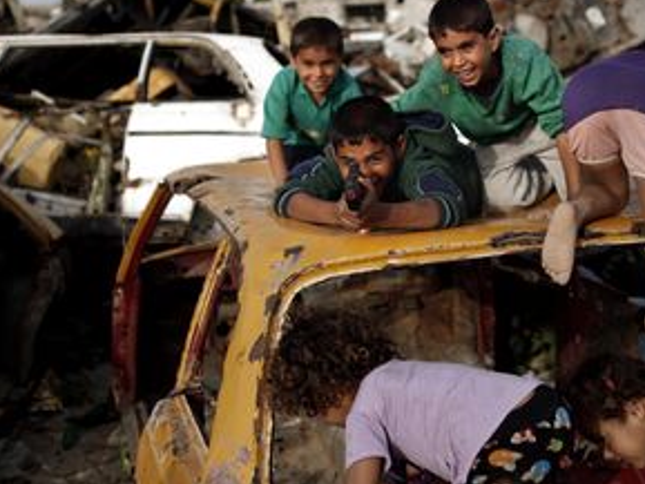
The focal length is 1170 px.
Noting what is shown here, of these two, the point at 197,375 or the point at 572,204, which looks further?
the point at 197,375

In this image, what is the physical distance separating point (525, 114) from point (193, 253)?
6.32ft

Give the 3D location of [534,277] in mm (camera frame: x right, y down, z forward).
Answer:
(791, 132, 4333)

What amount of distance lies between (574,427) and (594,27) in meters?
15.4

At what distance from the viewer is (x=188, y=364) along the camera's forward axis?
3797 mm

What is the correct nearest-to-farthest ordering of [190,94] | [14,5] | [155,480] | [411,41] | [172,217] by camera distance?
[155,480], [172,217], [190,94], [14,5], [411,41]

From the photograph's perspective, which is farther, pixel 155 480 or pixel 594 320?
pixel 594 320

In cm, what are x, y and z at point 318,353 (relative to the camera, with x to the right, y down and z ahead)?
(-1, 27, 284)

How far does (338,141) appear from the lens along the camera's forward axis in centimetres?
346

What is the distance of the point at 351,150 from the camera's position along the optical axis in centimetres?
344

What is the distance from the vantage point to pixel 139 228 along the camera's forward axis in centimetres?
476

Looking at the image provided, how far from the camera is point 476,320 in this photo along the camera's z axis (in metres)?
4.10

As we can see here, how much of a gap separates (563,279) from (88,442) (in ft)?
11.8

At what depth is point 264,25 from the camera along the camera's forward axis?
42.7 feet

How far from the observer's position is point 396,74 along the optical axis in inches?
642

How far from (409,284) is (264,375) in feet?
4.67

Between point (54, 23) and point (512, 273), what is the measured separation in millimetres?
6969

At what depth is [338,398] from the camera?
9.23ft

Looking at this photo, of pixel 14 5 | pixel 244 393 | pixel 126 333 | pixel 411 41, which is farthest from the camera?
pixel 411 41

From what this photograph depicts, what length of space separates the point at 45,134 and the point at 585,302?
4662 millimetres

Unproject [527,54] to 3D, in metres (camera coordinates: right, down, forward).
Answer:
(0.75, -0.68, 4.27)

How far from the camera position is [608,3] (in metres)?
17.5

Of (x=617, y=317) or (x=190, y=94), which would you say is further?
(x=190, y=94)
